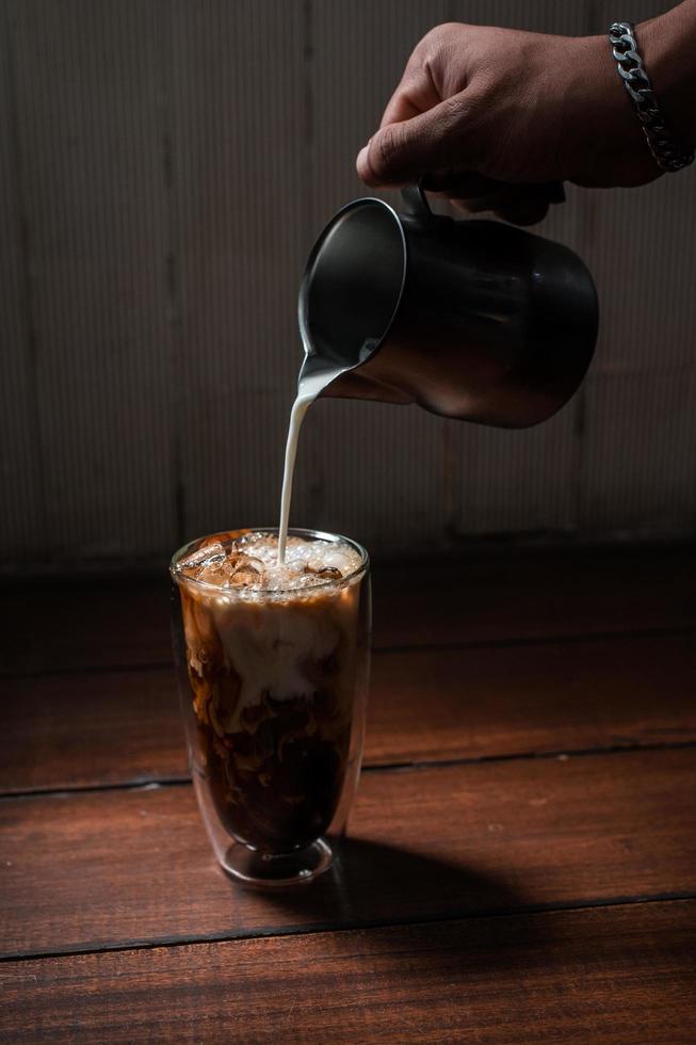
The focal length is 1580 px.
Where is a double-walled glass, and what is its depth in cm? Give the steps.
Position in the image: (273, 713)
Edges: (266, 528), (276, 883)
Span in the image = sqrt((276 - 266)^2 + (883 - 528)^2) = 355 px
Real span: about 14.3 cm
Depth = focal length * real span / span in the image = 1580 * 14.3 / 355 = 63.6 cm
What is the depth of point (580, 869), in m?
0.646
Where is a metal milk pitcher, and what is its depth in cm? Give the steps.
Position in the image: (447, 312)
Edges: (302, 280), (594, 347)
Span in the image = sqrt((594 - 302)^2 + (347 - 280)^2) = 300 px
Real span: about 12.1 cm
Depth = focal length * real span / span in the image = 1580 * 12.1 / 300 = 63.7 cm
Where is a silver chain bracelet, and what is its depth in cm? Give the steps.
Position in the image: (645, 99)
Edges: (614, 22), (675, 170)
Span in the image = sqrt((675 - 614)^2 + (170 - 22)^2) = 160 px
Real span: about 6.2 cm
Depth = focal length * real span / span in the image = 1580 * 6.2 / 160 = 61.2 cm
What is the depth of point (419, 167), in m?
0.628
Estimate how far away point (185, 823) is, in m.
0.688
